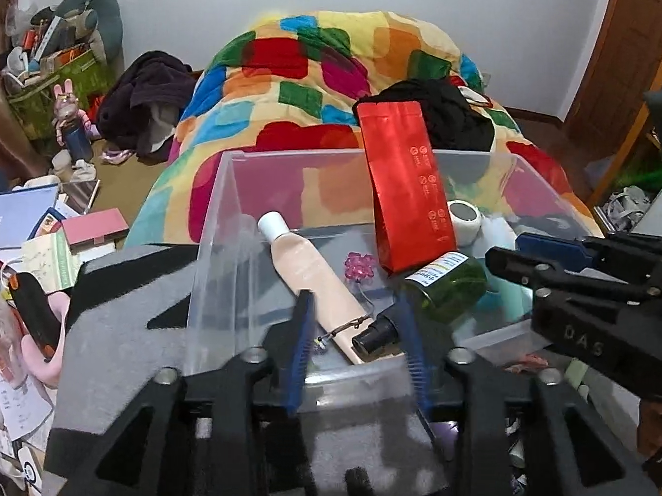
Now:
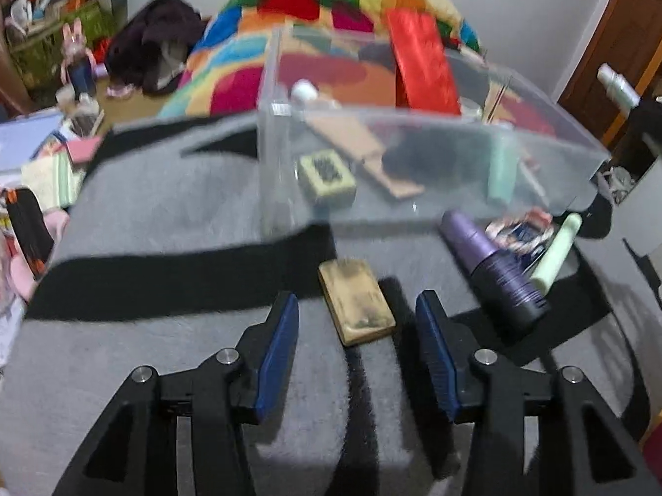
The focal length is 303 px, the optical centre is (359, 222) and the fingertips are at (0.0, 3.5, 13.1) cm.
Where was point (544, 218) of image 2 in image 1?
[539, 363]
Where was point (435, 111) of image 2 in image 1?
[420, 246]
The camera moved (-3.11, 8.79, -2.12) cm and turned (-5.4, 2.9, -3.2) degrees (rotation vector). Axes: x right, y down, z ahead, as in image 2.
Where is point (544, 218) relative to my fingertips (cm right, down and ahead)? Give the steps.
Same point in image 1: (539, 363)
Lens distortion: too large to triangulate
Estimated depth: about 19.7 cm
Right of the camera: about 13.9 cm
Down from the camera: about -0.3 cm
From the fingertips = (right, down, depth) - fingertips = (13.9, -0.3, 19.7) - (0.0, 3.5, 13.1) = (13.9, -3.8, 6.6) cm
Between the fingers? no
